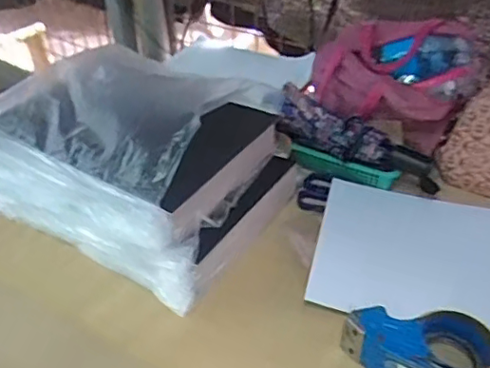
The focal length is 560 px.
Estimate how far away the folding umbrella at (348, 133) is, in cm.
84.4
